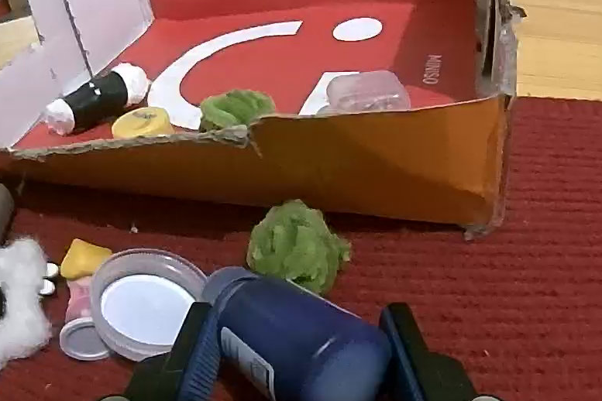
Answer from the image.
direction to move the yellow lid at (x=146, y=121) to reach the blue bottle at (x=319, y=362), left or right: right
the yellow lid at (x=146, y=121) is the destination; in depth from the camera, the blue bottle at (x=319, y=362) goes farther
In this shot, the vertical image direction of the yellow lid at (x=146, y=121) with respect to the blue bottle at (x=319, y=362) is up.
